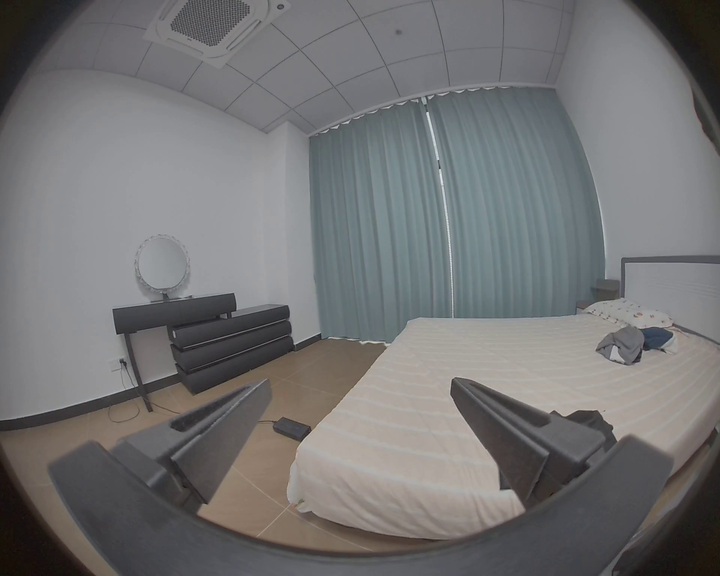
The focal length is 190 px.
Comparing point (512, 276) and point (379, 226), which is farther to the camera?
point (379, 226)

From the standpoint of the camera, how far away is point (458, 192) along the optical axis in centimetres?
165.0

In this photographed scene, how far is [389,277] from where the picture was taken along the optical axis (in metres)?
2.050

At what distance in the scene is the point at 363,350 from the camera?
2.090 metres

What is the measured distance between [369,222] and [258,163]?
5.412 ft

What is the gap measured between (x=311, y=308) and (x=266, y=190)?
1.595 meters

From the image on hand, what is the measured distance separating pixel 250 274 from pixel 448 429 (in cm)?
226.8

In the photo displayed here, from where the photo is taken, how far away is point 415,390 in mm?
609

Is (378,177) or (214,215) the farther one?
(378,177)

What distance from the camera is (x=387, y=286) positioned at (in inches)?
81.45

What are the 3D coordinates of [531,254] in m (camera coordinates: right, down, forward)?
(1.603, -0.311, 1.413)

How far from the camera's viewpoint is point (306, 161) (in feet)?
7.628

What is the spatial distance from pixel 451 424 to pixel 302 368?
154.4 cm

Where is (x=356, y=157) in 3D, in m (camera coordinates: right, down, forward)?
(-0.022, -1.584, 2.091)

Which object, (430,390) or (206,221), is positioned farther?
(206,221)

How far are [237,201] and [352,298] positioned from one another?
1.739 metres

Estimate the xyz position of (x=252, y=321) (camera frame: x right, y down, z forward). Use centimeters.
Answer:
(-101.4, 31.7, 171.3)

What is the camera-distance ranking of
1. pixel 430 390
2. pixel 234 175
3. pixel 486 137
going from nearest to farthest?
1. pixel 430 390
2. pixel 486 137
3. pixel 234 175

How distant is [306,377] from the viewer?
152.6 centimetres

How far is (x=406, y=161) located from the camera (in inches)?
72.20

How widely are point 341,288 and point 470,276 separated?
141.4 cm

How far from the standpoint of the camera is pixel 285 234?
6.805ft

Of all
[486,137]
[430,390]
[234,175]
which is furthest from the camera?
[234,175]
